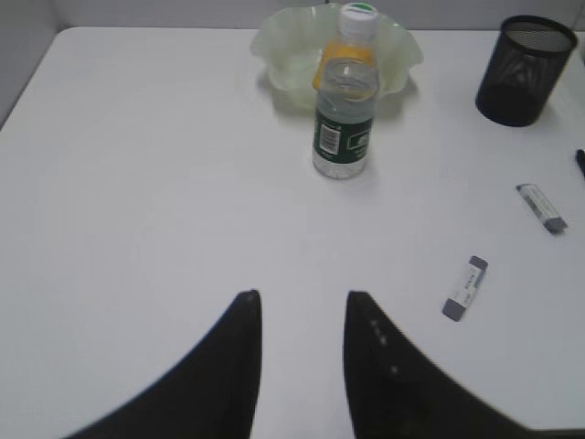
The gripper should point straight at the bottle. How far must it move in each in-plane direction? [cm] -> right by 4.5cm, then up by 3.3cm
I want to know how far the bottle is from the camera. [cm] -> 39.8cm
